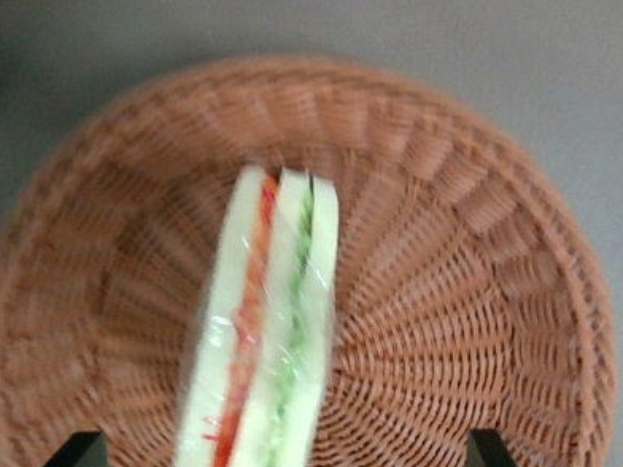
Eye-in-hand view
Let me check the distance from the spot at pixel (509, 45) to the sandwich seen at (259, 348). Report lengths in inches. 7.7
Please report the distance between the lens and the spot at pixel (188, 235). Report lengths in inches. 12.5
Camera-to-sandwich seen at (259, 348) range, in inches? 9.5
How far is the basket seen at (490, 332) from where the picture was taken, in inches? 12.0
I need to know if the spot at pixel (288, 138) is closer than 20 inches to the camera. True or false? true
